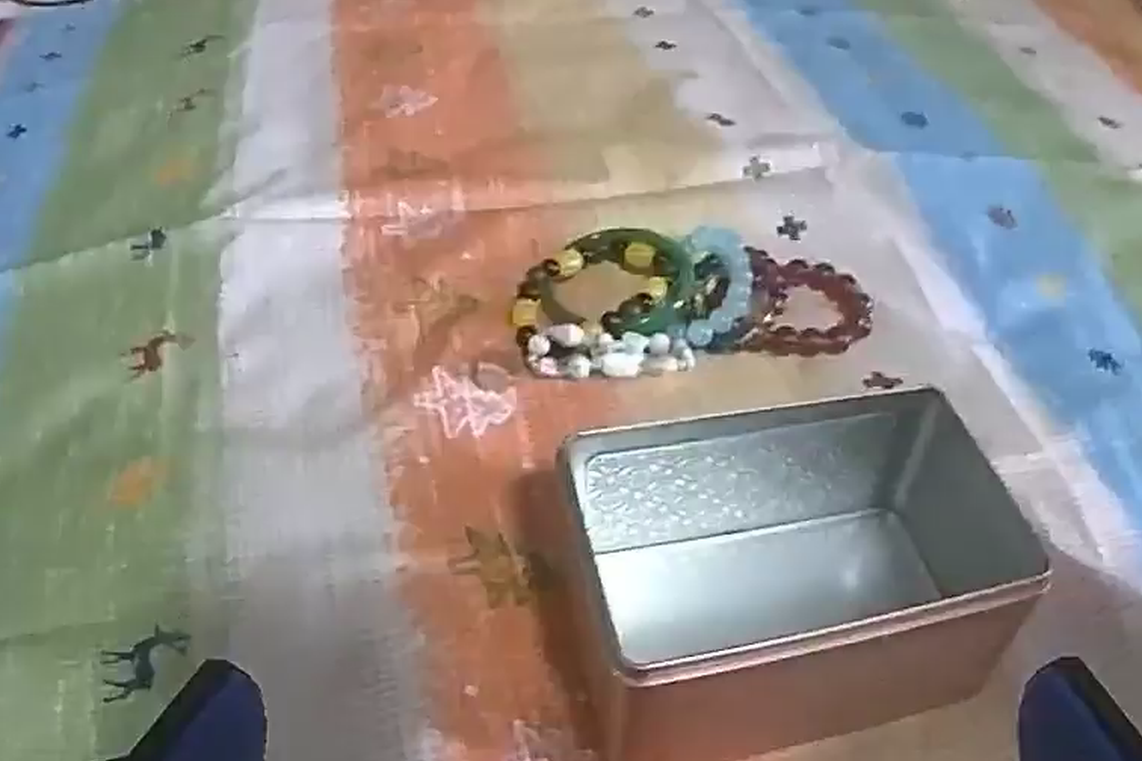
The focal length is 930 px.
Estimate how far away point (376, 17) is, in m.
0.621
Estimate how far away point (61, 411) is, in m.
0.358
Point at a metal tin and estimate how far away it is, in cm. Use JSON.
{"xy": [789, 573], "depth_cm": 33.8}
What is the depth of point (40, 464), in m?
0.337
